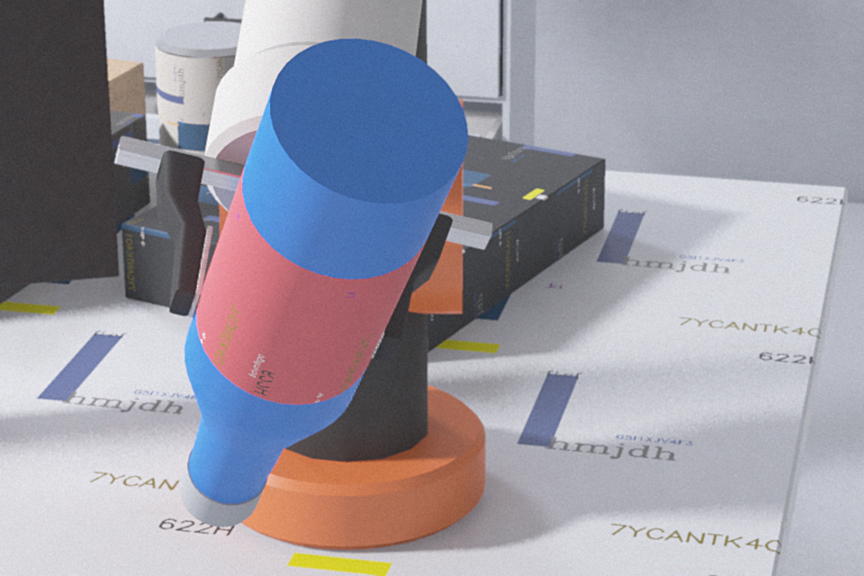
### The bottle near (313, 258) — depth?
2.3 ft

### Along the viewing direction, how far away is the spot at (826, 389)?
11.8 ft

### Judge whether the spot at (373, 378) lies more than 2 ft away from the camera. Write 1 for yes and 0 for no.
1

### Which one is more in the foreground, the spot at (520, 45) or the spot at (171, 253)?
the spot at (171, 253)

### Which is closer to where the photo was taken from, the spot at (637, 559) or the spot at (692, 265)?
the spot at (637, 559)

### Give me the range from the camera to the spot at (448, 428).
3.9 ft

